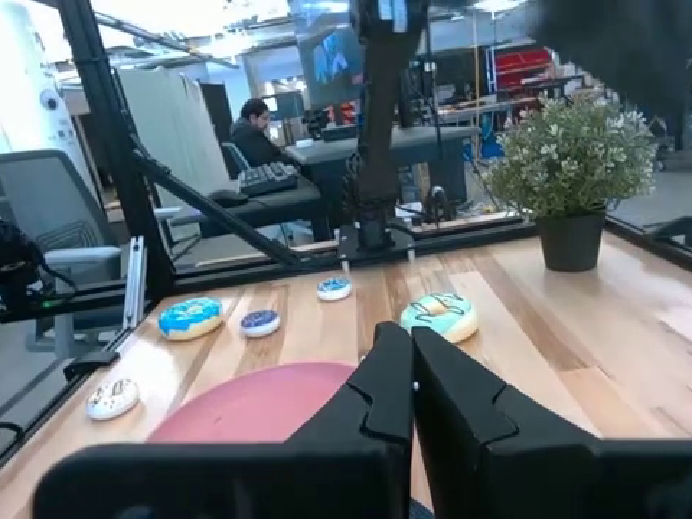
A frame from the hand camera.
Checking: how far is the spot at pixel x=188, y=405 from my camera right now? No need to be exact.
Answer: 41 cm
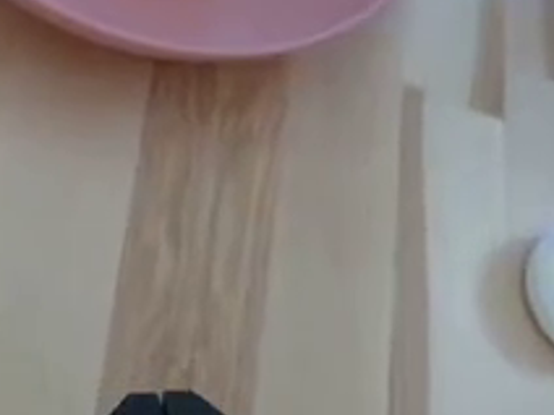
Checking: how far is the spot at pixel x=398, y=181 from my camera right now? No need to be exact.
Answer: 30 cm
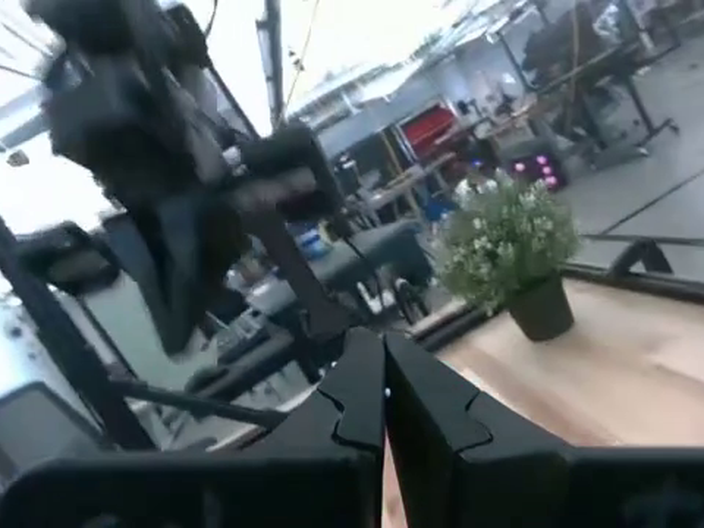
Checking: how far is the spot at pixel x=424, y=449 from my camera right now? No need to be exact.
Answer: 7 cm
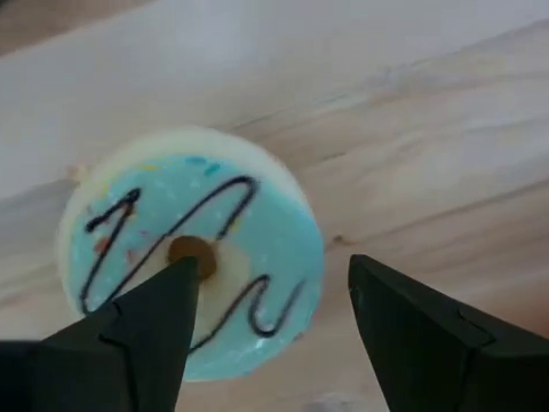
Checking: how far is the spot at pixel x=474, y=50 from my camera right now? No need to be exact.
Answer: 13 cm
